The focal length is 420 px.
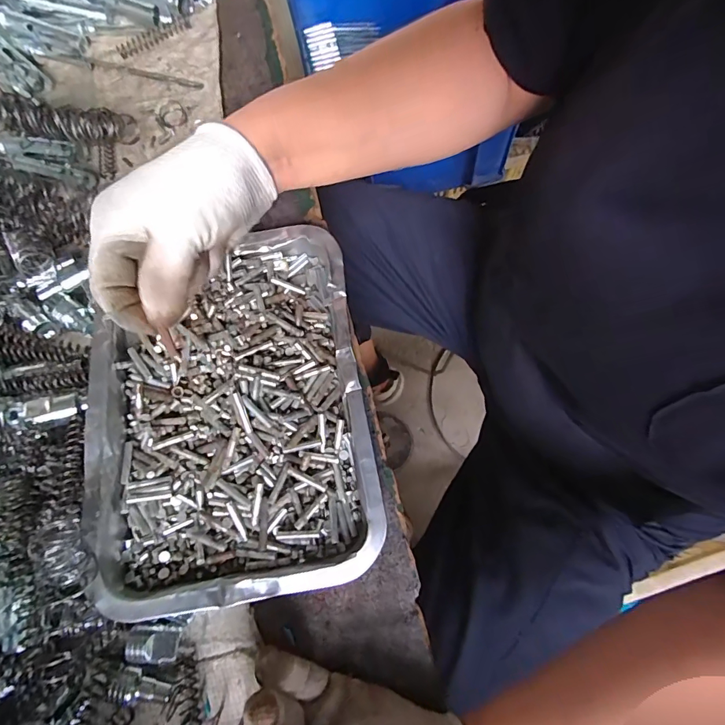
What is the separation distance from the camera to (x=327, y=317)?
0.31 meters

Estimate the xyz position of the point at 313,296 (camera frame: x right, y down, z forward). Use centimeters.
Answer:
(-3.8, -5.1, 32.3)

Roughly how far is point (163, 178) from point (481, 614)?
38.9cm

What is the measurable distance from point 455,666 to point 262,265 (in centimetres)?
34.6

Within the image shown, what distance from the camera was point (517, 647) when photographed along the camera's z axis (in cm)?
34.0

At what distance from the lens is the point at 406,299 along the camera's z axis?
502mm

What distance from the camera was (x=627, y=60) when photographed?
0.697 ft

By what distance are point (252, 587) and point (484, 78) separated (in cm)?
36.7

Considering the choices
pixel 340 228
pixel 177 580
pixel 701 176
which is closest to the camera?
pixel 701 176

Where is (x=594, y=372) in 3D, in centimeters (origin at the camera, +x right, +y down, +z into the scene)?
(13.7, 0.6, 24.6)

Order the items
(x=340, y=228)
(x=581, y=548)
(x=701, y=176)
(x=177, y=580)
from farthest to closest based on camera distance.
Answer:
(x=340, y=228) → (x=581, y=548) → (x=177, y=580) → (x=701, y=176)

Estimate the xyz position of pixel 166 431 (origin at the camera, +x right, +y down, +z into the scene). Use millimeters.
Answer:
(-135, 47, 286)

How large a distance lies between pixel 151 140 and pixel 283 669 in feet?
1.41

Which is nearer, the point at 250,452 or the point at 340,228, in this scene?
the point at 250,452

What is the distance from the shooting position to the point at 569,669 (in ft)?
0.82

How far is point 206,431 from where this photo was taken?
279 mm

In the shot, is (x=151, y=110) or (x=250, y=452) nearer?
(x=250, y=452)

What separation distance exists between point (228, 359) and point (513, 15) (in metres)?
0.28

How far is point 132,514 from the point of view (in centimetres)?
27.1

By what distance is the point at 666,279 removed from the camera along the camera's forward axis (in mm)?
197

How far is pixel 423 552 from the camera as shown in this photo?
1.337 ft

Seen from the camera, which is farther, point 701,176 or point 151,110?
point 151,110

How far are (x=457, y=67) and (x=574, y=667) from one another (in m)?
0.39
